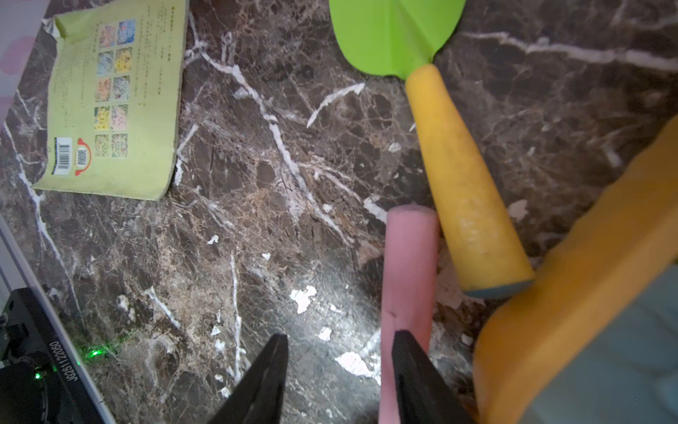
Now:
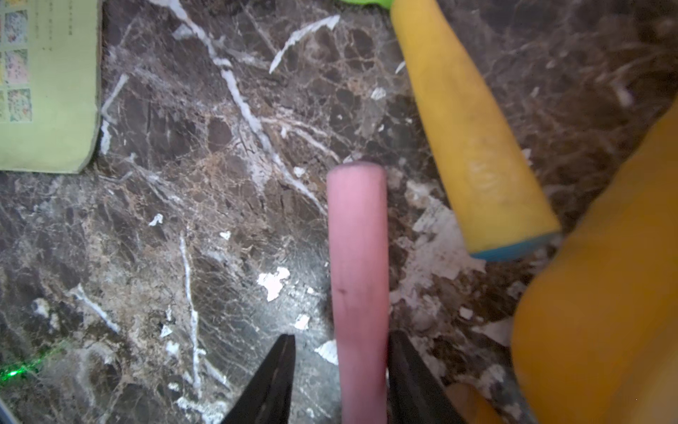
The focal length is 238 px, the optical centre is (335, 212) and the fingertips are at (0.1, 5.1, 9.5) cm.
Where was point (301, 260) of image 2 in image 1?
[326, 281]
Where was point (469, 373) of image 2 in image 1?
[469, 394]
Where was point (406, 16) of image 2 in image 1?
[416, 92]
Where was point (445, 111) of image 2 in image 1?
[443, 175]
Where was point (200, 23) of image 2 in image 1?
[255, 87]
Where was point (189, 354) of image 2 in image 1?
[232, 351]
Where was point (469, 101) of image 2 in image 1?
[462, 169]
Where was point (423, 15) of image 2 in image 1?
[429, 92]
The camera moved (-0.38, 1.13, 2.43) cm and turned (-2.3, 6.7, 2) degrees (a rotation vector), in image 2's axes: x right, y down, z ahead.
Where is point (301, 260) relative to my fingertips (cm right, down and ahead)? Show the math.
Match in image 1: (326, 281)
Lens distortion: small, but non-square pixels can throw off triangulation
Depth by eye: about 12.1 cm
Right of the camera = (x - centre x) * depth / focal length = (301 - 335) * 12.1 / 238 = -1.7 cm
Down from the camera = (y - centre y) * depth / focal length = (260 - 212) * 12.1 / 238 = 2.4 cm
From the fingertips = (right, down, depth) - fingertips = (-1.7, 2.4, 12.1) - (0.1, 5.1, 9.5) = (-1.8, -2.7, 2.6) cm
Between the fingers? no
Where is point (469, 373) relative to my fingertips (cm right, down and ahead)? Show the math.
Match in image 1: (469, 394)
Lens distortion: small
Corrected for the turn = (469, 394) rotated by (2.3, -6.7, -2) degrees = (437, 366)
Parallax in x = 437 - 469 = -32 px
Pixels from centre = 437 - 335 = 102 px
Depth = (focal length * move right - pixels from centre * move ahead) / parallax = (238 * (-0.38) - 102 * 2.43) / (-32) = (-90.44 - 247.86) / (-32) = -338.3 / (-32) = 10.6 cm
Right of the camera: about 6.0 cm
Down from the camera: about 6.7 cm
From the fingertips = (right, down, depth) - fingertips = (6.0, 6.7, 10.6) - (0.1, 5.1, 9.5) = (5.9, 1.6, 1.1) cm
Between the fingers? no
